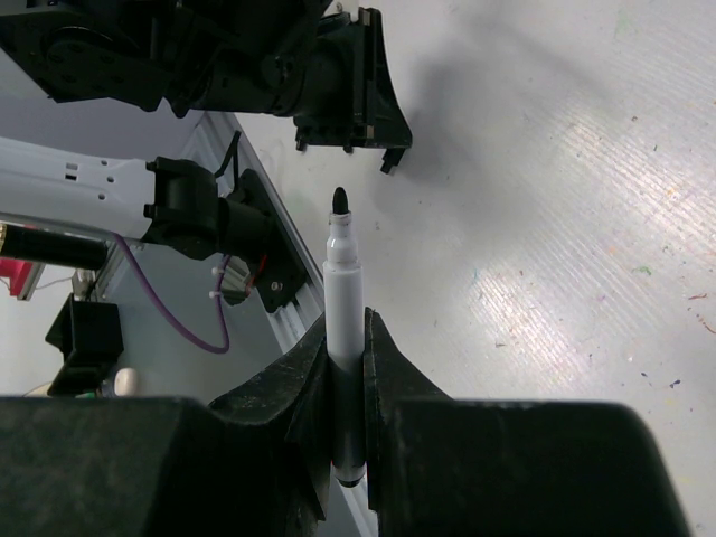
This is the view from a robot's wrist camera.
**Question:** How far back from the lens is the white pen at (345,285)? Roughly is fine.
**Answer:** Approximately 10 centimeters.

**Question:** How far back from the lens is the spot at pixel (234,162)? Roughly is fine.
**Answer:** Approximately 60 centimeters.

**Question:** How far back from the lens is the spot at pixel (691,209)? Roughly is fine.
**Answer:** Approximately 26 centimeters.

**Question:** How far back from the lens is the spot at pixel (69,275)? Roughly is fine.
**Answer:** Approximately 133 centimeters.

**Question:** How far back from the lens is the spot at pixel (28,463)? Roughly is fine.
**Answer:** Approximately 3 centimeters.

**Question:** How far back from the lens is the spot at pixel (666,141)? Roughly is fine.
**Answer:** Approximately 28 centimeters.

